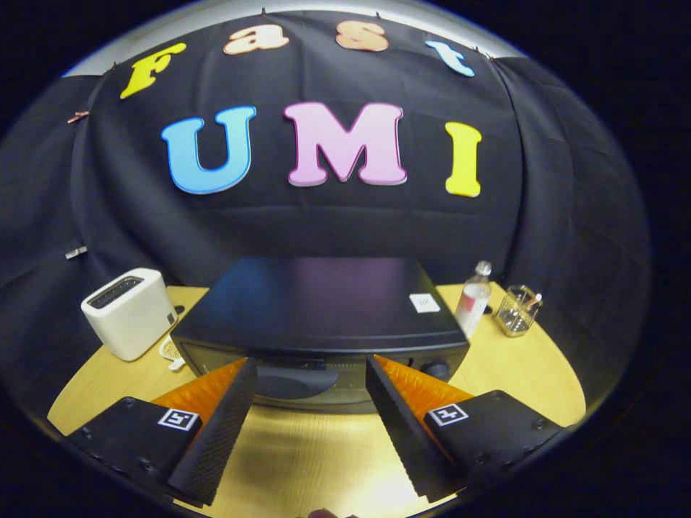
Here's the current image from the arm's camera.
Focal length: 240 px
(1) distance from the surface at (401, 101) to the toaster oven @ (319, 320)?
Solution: Around 77.7 cm
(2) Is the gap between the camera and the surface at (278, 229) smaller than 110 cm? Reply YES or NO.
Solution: YES
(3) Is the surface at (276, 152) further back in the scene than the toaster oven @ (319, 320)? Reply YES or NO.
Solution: YES
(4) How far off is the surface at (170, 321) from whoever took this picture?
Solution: Around 41.7 cm
